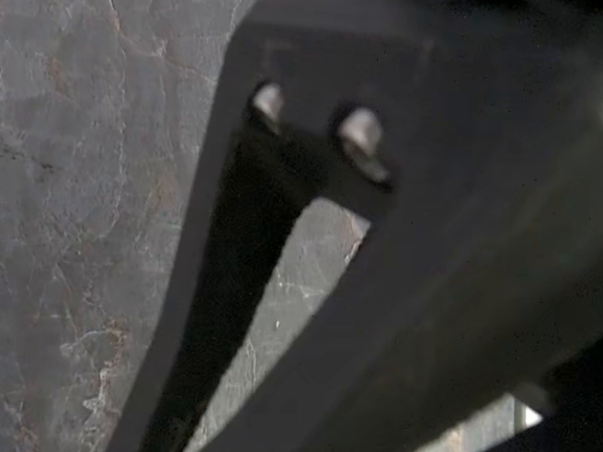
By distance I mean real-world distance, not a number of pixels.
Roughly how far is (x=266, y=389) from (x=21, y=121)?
268mm

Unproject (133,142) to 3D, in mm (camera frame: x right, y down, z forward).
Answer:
(-83, -36, 308)

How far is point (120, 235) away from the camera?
285mm

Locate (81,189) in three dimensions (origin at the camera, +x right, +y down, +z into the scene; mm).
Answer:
(-104, -15, 290)

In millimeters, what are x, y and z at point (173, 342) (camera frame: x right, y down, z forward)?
(-19, 16, 89)

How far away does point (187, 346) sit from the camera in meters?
0.089

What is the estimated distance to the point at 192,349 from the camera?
0.292 ft

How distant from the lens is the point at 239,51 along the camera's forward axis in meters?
0.101

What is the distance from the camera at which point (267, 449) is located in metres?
0.067

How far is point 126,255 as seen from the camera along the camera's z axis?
11.11 inches

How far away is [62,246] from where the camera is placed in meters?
0.276

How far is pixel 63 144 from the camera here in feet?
0.975

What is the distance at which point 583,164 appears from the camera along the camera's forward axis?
5.4 cm
